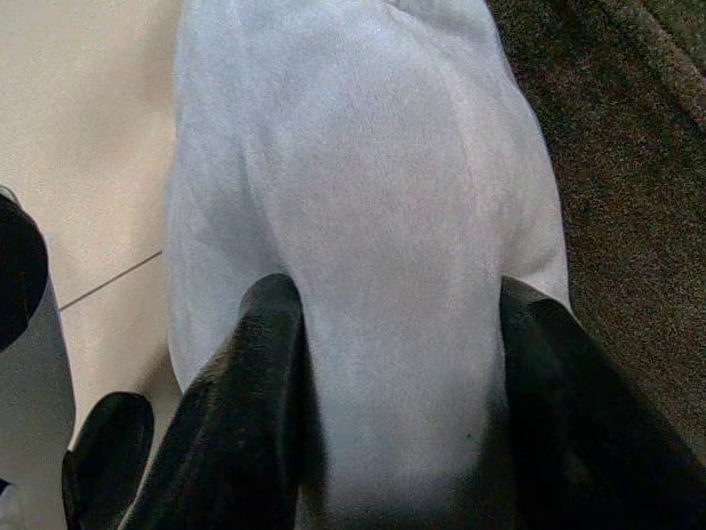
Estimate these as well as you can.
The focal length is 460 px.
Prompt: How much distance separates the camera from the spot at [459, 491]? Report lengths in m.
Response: 0.07m.

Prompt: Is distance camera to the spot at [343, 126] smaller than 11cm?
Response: yep

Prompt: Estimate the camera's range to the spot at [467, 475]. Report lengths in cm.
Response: Maybe 7cm.

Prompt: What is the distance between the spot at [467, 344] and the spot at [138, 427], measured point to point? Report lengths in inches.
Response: 20in

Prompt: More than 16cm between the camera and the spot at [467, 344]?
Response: nope

